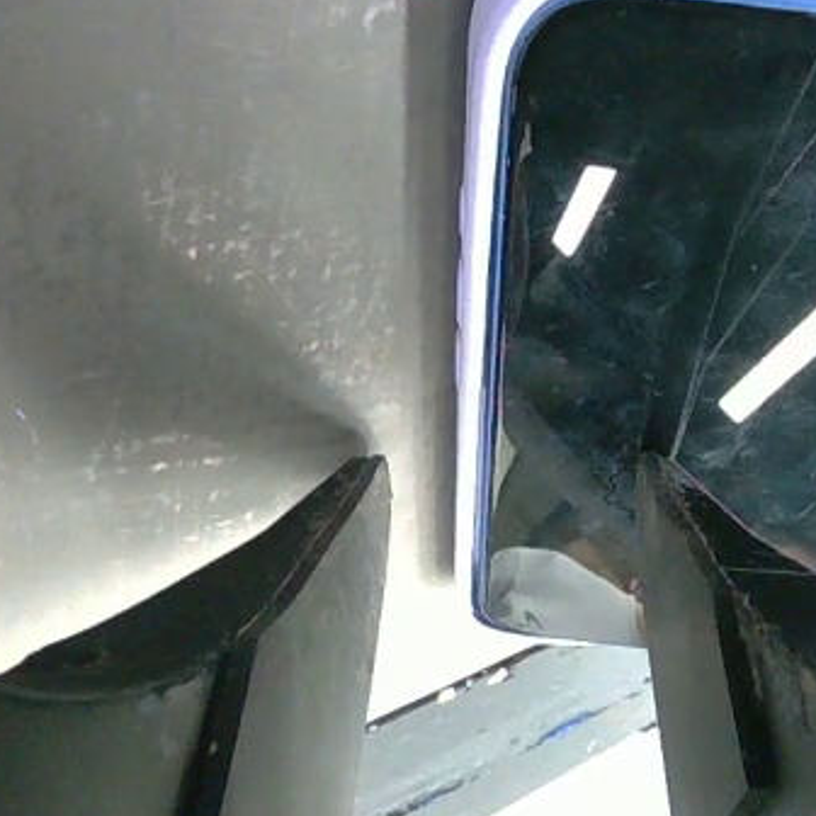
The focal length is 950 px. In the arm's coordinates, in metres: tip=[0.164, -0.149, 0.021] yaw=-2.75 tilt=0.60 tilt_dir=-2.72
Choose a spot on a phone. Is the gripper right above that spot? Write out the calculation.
Phone: at (790, 217)
Going straight down, the gripper lands at: (504, 474)
Error right in the image ≈ 0.030 m
Error up in the image ≈ 0.050 m
Image right, in the arm's axes = (cos(yaw), sin(yaw)) = (cos(-2.75), sin(-2.75)) = (-0.924, -0.382)
Image up, in the arm's axes = (-sin(yaw), cos(yaw)) = (0.382, -0.924)
Move = error right × image right + error up × image up = 0.030 × (-0.924, -0.382) + 0.050 × (0.382, -0.924) = (-0.009, -0.058) m
Goal = tip + move = (0.164, -0.149) + (-0.009, -0.058) = (0.155, -0.207) m
Length of the move = √((-0.009)² + (-0.058)²) = 0.059 m
Lined up (within 0.02 m)? 0.059 ≥ 0.02, so no
